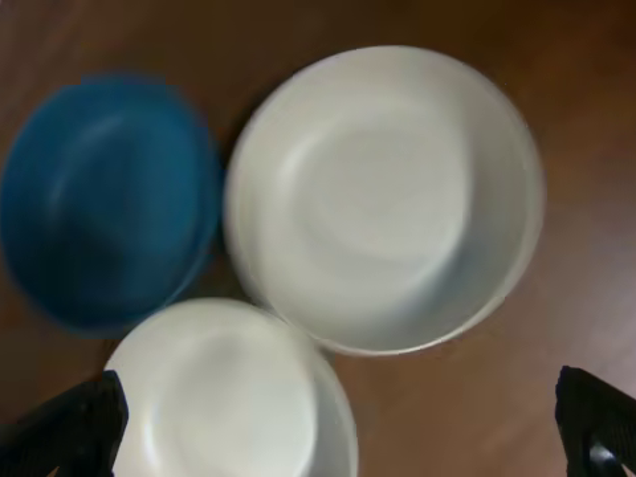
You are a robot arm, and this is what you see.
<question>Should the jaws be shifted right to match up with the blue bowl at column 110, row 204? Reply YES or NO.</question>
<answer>NO.</answer>
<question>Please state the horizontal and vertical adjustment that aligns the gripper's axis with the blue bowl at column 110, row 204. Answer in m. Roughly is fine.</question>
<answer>left: 0.20, down: 0.06</answer>
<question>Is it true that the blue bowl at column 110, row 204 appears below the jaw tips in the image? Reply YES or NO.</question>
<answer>NO.</answer>
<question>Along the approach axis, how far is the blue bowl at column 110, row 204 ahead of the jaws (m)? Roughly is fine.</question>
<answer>0.29</answer>
